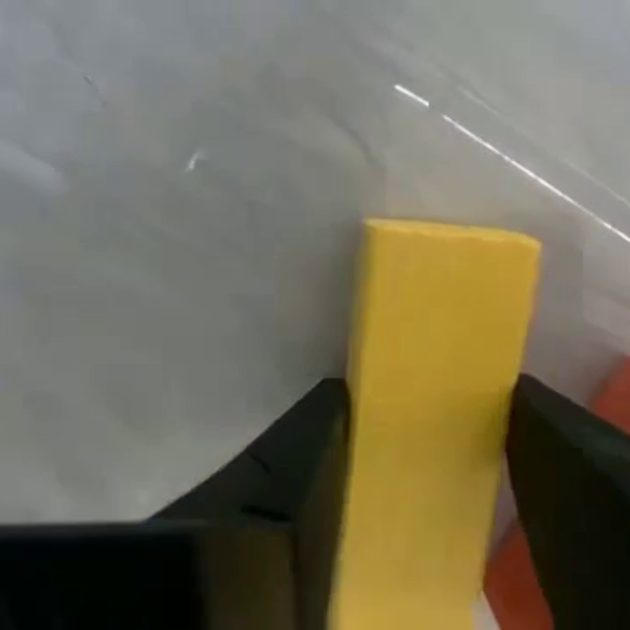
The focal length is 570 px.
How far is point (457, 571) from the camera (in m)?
0.103
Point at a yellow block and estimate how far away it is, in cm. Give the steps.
Pixel: (447, 273)
Endpoints: (353, 421), (503, 441)
Size in the image = √((503 − 353)² + (441 − 421)²) = 151 px
Actual size ≈ 2.6 cm
Depth = focal length × actual size / size in the image = 570 × 2.6 / 151 = 9.8 cm
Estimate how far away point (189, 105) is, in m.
0.092
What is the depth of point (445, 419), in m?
0.096
